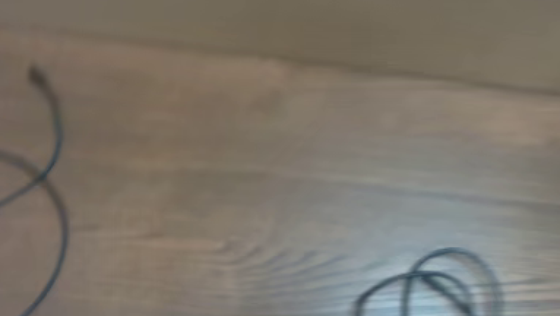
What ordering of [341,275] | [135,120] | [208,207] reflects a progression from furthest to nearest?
[135,120] > [208,207] > [341,275]

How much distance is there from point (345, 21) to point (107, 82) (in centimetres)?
31.3

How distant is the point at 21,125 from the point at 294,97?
33.3 cm

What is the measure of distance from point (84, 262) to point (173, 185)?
0.416ft

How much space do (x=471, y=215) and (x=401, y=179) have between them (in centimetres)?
9.5

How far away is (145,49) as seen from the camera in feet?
2.197

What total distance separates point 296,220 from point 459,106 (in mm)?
264

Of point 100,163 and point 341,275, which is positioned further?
point 100,163

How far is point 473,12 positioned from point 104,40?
47.1cm

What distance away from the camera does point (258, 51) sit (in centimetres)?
64.9

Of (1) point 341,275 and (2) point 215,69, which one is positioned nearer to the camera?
(1) point 341,275

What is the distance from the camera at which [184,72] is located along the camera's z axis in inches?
25.60

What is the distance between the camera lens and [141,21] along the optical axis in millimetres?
644

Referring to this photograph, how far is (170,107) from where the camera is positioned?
629 mm

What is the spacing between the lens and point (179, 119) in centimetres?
62.1

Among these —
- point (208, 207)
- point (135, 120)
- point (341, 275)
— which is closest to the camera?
point (341, 275)

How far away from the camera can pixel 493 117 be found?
594mm

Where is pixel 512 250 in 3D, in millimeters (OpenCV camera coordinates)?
(272, 108, 519)

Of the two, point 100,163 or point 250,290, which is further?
point 100,163

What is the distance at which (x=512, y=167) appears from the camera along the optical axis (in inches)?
22.15

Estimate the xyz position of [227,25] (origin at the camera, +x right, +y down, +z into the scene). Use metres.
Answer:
(-0.062, -0.163, 0.618)

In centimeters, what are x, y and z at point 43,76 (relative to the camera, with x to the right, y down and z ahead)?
(-29.5, -10.1, 65.9)

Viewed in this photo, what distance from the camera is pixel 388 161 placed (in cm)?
57.8
